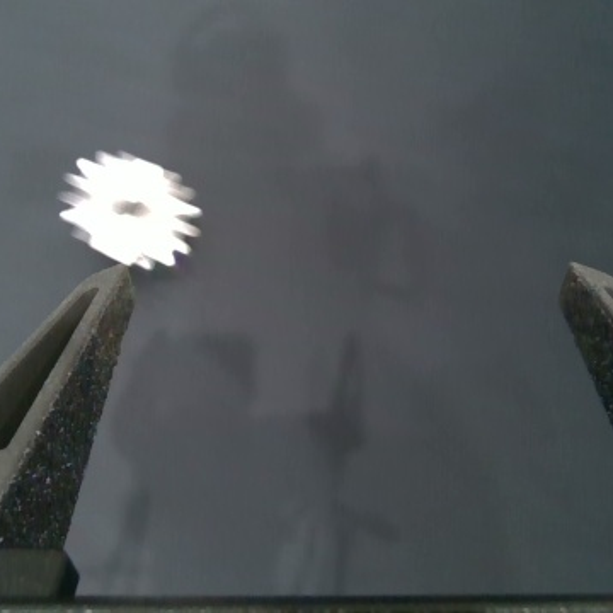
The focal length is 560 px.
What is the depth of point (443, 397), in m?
0.314
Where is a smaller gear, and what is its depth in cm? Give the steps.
Location: (126, 198)
Edge pixels: (65, 177), (184, 236)
Span in the image = √((184 − 65)² + (236 − 177)²) = 133 px
Physical span ≈ 6.8 cm
Depth = focal length × physical span / span in the image = 560 × 6.8 / 133 = 28.6 cm
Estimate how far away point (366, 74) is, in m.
0.315
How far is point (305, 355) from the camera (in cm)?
30.1
